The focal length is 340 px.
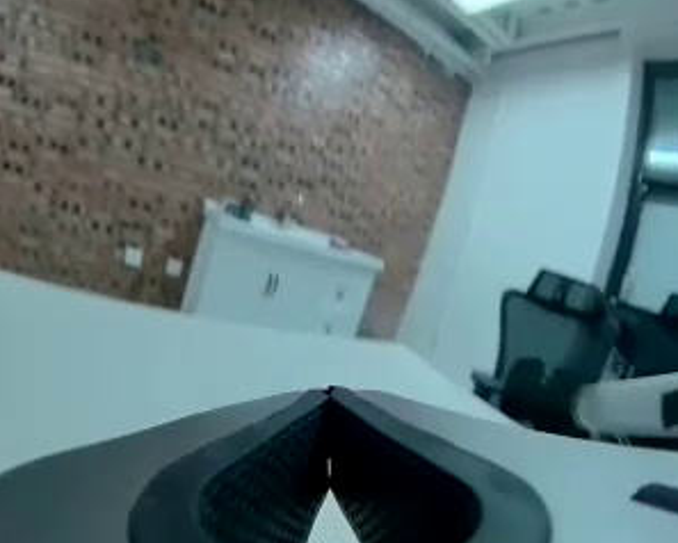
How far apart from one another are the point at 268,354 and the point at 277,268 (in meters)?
1.353

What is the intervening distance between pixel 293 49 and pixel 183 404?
220.4 centimetres

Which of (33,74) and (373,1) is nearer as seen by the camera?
(33,74)

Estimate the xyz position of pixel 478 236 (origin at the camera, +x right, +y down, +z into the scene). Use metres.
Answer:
(1.034, -0.246, 2.474)

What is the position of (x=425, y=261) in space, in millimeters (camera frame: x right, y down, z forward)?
(730, -79, 2881)

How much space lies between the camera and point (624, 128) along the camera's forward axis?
163.9 centimetres

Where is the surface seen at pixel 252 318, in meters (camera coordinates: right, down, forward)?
(-0.448, 0.250, 1.779)

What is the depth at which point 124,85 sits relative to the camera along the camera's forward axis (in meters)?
1.497

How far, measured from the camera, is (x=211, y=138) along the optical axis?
71.89 inches

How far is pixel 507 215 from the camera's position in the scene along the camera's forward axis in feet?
7.514

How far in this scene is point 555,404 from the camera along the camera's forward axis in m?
1.227

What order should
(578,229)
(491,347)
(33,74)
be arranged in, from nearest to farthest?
(33,74) → (578,229) → (491,347)

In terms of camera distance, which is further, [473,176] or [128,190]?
[473,176]

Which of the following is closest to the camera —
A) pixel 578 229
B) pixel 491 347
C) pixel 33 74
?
pixel 33 74

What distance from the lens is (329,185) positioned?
7.552ft

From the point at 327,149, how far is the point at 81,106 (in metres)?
1.516

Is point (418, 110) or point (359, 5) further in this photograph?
point (418, 110)

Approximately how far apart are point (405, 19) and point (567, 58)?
1221 millimetres

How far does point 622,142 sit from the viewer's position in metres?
1.650

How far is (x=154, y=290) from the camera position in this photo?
192.7cm

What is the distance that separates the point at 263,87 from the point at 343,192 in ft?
2.923

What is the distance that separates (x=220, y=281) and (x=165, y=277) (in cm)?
54.4

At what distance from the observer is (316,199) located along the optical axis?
7.473 ft
